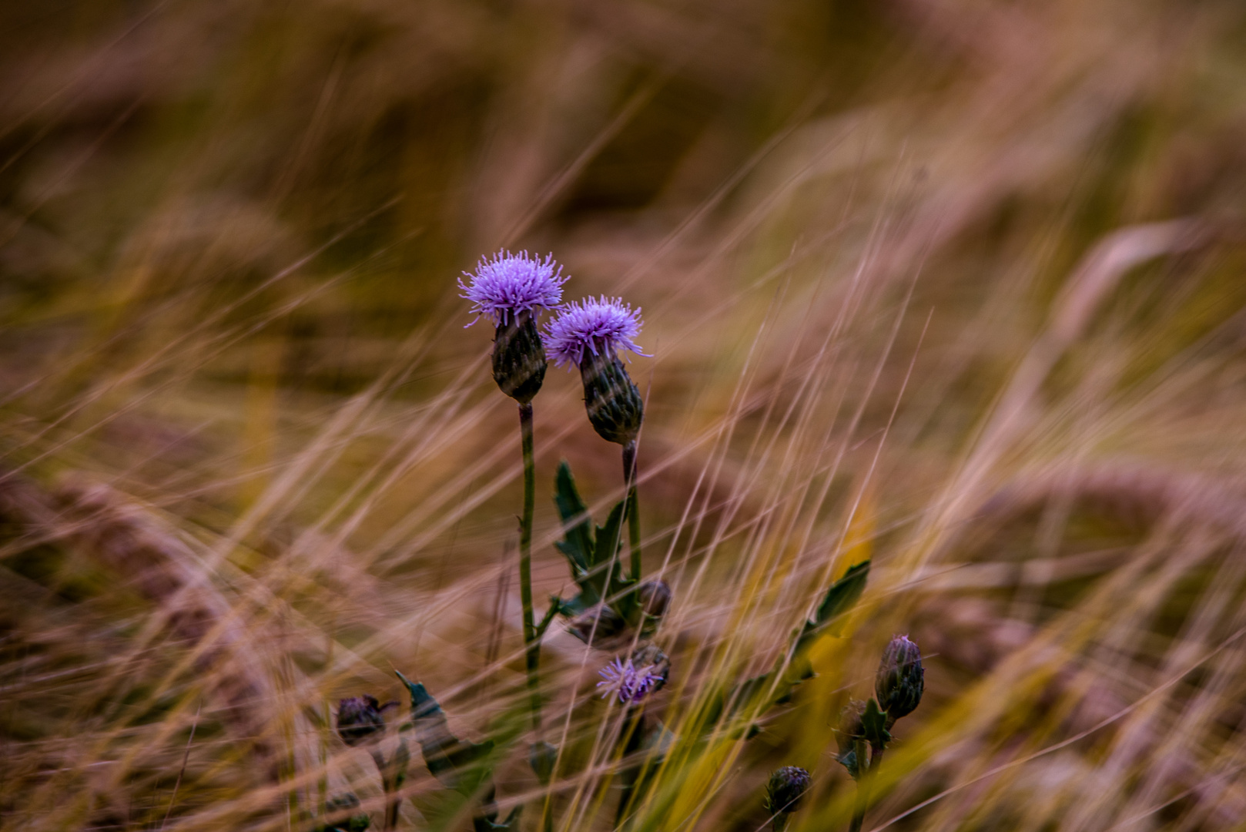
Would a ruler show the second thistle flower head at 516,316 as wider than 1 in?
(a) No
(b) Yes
(a)

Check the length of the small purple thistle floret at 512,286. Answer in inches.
0.7 in

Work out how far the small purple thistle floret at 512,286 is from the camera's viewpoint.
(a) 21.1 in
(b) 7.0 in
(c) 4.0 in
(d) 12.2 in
(b)

